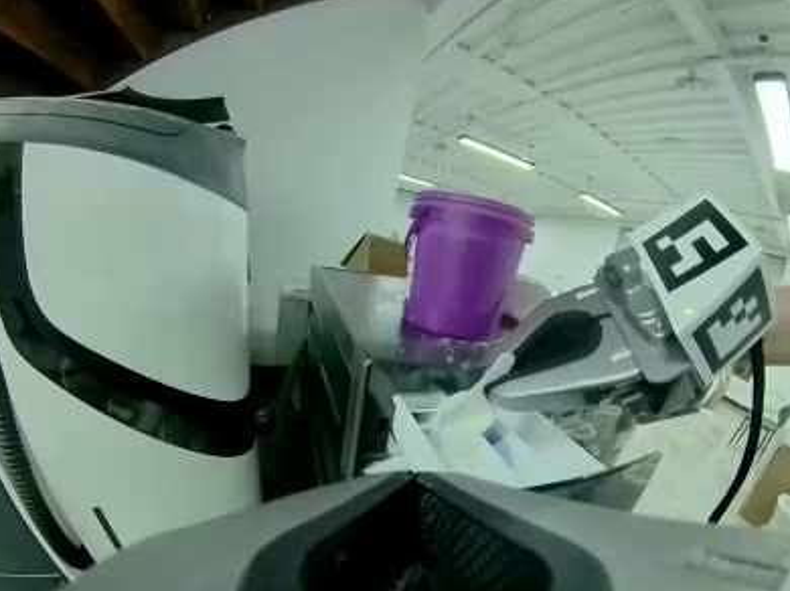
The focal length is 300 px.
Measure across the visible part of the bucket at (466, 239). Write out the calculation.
Physical size ≈ 12.9 cm
Opposite edges: (412, 258), (514, 275)
Size in the image = √((514 − 412)² + (275 − 258)²) = 103 px
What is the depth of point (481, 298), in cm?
36.6
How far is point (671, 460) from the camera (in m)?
2.072
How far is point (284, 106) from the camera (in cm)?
125.7
